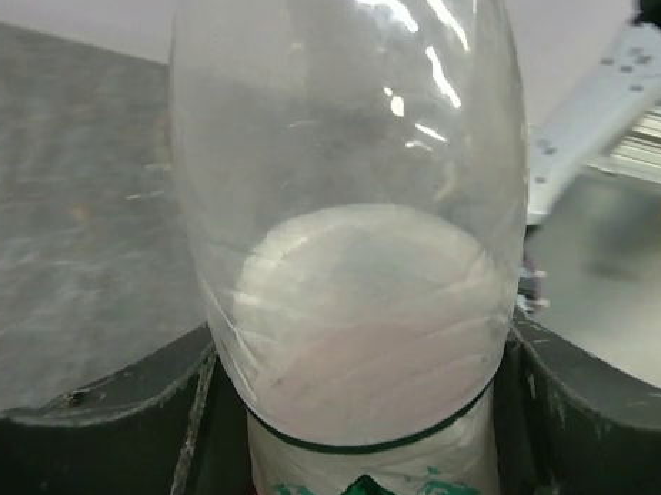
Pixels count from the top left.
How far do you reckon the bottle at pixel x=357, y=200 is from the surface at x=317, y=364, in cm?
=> 2.6 cm.
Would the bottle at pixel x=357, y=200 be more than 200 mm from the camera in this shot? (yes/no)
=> No.
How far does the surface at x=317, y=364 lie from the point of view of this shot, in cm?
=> 8.6 cm.
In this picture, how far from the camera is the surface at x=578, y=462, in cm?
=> 5.9 cm.
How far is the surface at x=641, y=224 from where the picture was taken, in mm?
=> 760 mm.
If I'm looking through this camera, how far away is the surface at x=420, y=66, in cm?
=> 8.7 cm.
